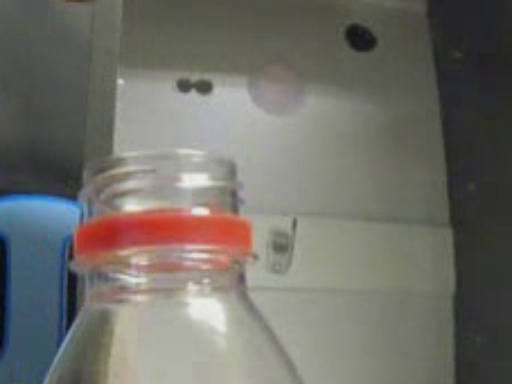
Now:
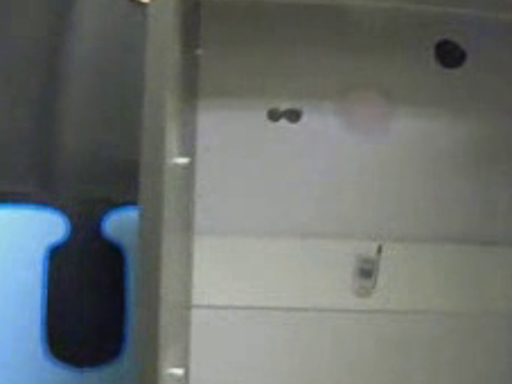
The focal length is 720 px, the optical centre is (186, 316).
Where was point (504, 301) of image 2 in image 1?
[422, 279]
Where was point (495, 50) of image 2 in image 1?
[403, 37]
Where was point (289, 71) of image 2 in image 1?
[200, 44]
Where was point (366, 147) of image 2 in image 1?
[277, 123]
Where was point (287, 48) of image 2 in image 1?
[197, 22]
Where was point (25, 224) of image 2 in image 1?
out of view
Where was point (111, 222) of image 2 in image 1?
out of view
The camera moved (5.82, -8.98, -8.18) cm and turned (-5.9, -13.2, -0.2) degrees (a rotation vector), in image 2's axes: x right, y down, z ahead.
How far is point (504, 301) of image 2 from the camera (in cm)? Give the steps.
In image 1: (422, 279)
Lens distortion: too large to triangulate
Estimated depth ~ 69.0 cm
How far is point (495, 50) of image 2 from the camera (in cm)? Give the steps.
In image 1: (403, 37)
Lens distortion: too large to triangulate
Estimated depth ~ 69.5 cm
